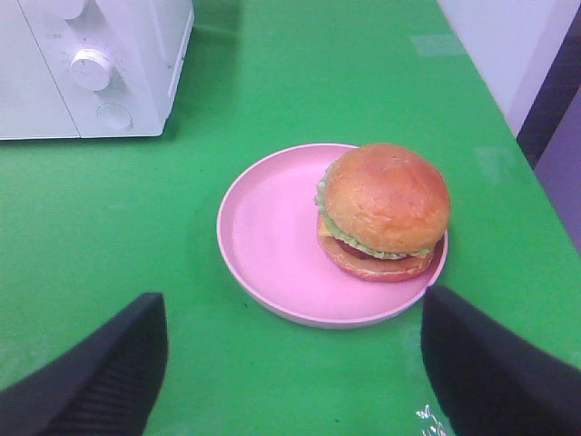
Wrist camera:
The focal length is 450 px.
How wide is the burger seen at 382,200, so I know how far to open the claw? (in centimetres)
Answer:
10.0 cm.
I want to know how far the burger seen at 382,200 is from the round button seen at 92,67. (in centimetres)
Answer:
29.7 cm.
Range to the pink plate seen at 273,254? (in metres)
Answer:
0.417 m.
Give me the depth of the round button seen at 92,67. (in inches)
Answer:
16.8 in.
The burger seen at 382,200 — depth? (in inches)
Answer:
13.0 in.
